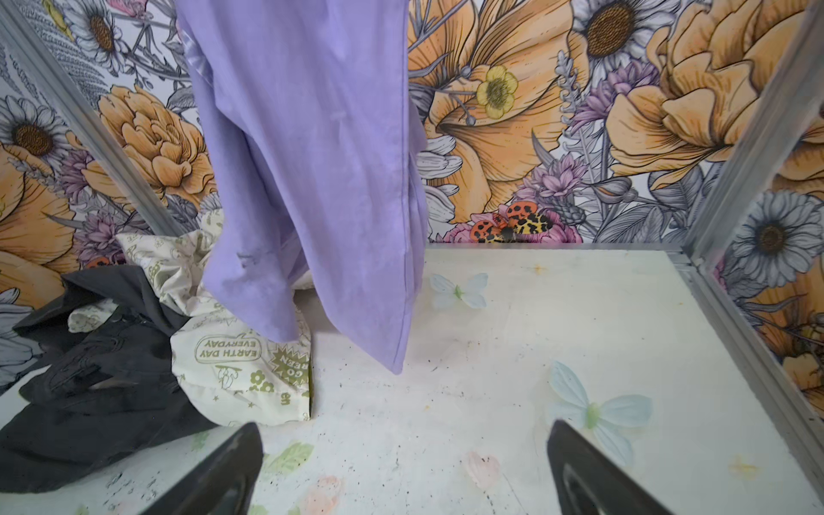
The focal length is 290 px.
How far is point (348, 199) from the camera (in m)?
0.203
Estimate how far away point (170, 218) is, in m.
0.789
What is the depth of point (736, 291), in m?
0.446
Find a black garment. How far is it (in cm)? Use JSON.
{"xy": [110, 406], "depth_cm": 41.7}
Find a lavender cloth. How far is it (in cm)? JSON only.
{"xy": [316, 138], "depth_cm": 18.3}
